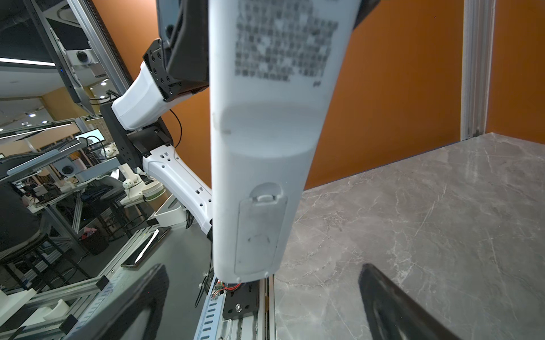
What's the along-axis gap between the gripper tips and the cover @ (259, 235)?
0.6 inches.
